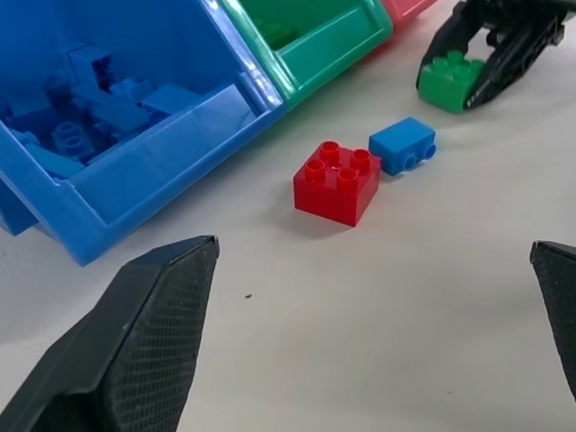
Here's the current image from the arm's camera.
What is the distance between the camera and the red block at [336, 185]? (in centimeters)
The distance between the lens and the red block at [336, 185] is 21.2 centimeters.

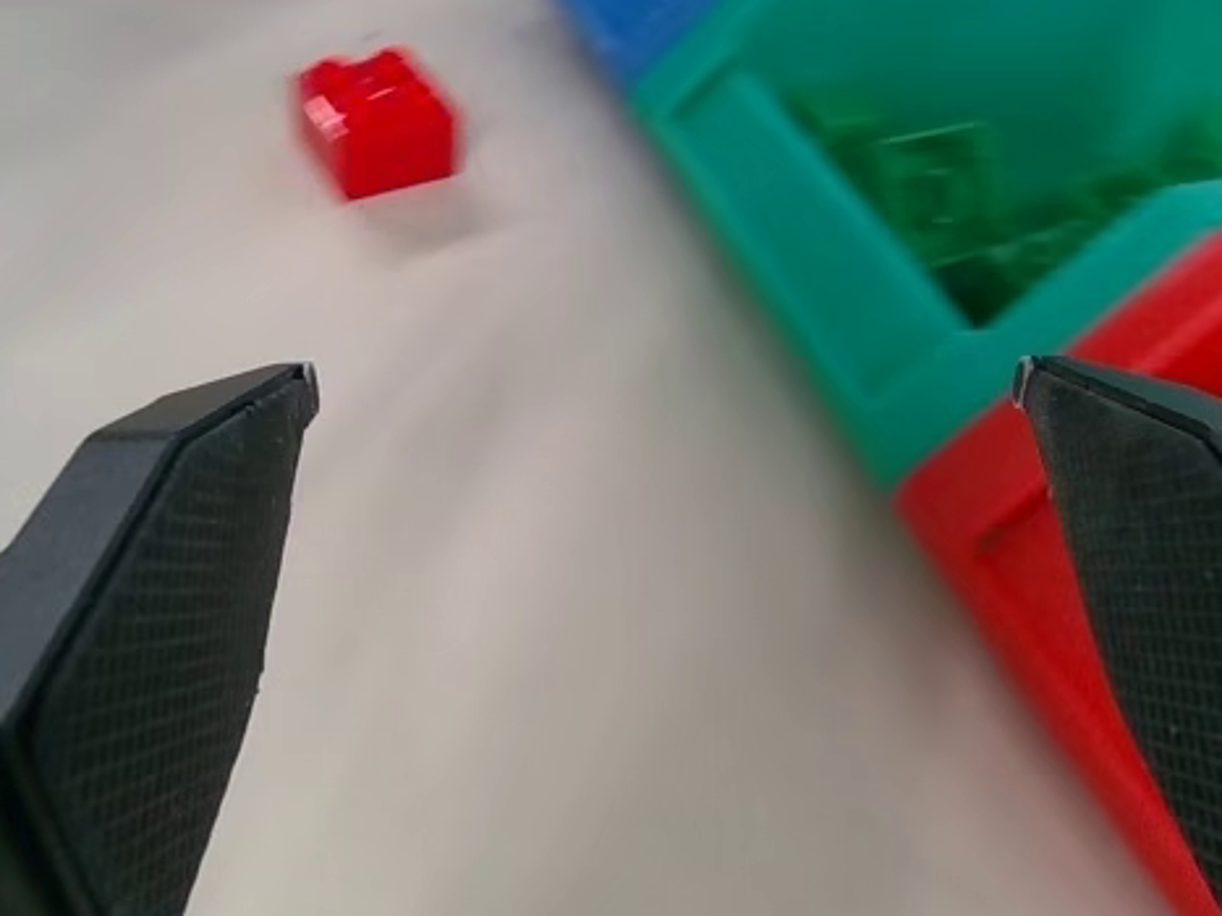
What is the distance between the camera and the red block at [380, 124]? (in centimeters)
The distance between the lens and the red block at [380, 124] is 25.0 centimeters.

